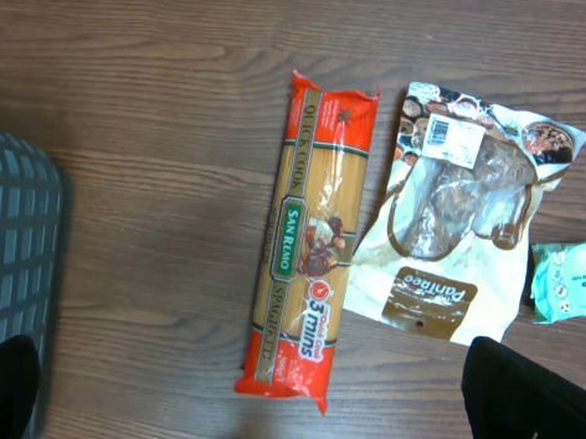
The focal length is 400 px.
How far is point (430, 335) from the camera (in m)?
0.383
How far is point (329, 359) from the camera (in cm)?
37.8
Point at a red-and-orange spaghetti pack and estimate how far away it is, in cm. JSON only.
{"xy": [308, 253], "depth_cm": 36.9}
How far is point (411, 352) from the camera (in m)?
0.399
